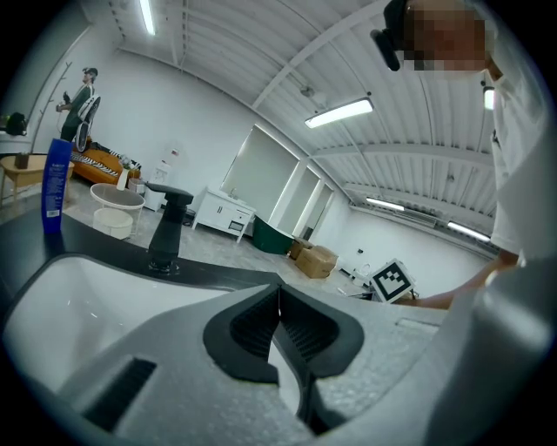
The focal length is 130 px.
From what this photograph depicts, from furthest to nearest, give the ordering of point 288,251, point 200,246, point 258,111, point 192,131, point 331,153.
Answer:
point 288,251
point 331,153
point 258,111
point 192,131
point 200,246

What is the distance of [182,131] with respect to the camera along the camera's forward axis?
6.449ft

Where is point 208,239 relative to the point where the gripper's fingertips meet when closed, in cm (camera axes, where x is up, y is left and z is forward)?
(-32.0, 128.3, 206.0)

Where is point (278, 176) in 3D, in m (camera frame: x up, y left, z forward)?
(1.156, 0.019, 3.438)

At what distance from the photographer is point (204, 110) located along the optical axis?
202.8cm

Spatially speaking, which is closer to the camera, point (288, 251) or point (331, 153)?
point (331, 153)

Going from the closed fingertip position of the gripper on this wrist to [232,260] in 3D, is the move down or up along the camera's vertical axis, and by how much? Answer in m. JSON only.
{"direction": "down", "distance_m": 0.605}

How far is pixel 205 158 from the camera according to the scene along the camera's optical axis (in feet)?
7.877

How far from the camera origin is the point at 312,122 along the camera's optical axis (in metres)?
1.897

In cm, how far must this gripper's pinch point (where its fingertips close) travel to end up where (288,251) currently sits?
344.4

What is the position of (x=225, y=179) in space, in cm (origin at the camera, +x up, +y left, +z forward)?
(91.2, 121.9, 278.6)

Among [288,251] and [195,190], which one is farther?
[288,251]

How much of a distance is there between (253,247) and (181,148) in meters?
2.628

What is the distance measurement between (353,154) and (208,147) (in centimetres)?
304.7

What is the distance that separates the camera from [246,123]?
256.6 centimetres

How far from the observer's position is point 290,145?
3266 millimetres

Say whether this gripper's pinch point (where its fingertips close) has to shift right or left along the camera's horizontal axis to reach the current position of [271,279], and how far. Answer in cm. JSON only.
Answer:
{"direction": "left", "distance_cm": 4.0}

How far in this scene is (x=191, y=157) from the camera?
223.3 centimetres

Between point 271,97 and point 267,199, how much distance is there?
2398 millimetres

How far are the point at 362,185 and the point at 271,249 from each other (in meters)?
3.398

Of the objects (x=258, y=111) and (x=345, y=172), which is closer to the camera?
(x=258, y=111)

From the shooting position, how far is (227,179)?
280.2cm

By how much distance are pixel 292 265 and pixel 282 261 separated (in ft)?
0.951

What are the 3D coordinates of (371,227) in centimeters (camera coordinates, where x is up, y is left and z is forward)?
(-32.0, -338.4, 427.8)

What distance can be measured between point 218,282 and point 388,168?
3.522 meters

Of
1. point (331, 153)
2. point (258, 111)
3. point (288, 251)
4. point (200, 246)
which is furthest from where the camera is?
point (288, 251)

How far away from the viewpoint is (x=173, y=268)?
0.274 metres
